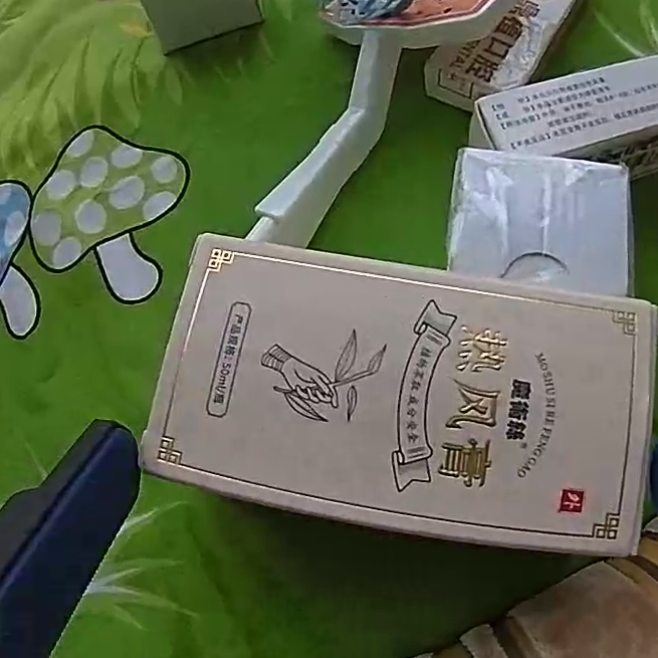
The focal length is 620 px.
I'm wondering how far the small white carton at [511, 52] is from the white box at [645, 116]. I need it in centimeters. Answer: About 5.2 cm.
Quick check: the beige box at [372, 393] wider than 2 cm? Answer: Yes
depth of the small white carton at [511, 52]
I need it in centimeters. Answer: 18.7 cm from the camera.
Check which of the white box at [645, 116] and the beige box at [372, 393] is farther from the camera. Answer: That would be the white box.
